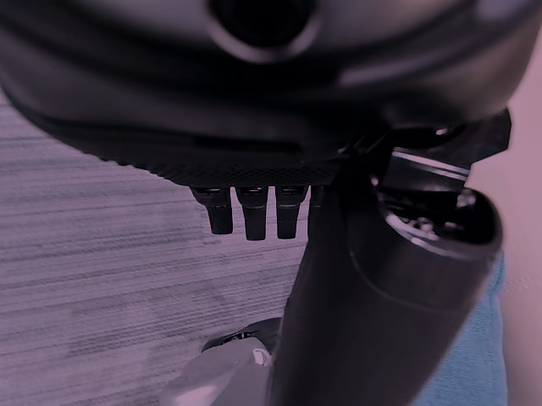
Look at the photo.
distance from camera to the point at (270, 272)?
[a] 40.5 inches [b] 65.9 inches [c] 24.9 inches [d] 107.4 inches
c
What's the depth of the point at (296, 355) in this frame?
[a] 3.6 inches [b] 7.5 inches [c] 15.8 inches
a
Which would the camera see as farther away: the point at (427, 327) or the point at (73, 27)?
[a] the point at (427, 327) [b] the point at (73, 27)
a
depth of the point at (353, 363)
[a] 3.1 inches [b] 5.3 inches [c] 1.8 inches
a
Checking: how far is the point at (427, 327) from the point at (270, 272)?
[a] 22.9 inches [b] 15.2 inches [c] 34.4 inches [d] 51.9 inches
a
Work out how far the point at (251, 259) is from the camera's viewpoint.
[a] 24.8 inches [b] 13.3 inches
a
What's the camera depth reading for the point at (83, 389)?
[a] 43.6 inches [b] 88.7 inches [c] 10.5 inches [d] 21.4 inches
d
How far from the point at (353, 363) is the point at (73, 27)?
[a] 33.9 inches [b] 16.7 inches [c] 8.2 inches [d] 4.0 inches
d
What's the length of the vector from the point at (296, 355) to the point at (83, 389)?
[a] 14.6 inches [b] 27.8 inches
b
